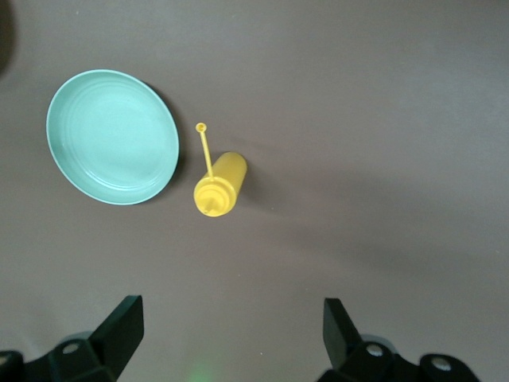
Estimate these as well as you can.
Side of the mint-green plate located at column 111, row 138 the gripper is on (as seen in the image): right
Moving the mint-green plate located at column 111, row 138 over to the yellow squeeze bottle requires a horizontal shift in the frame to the right.
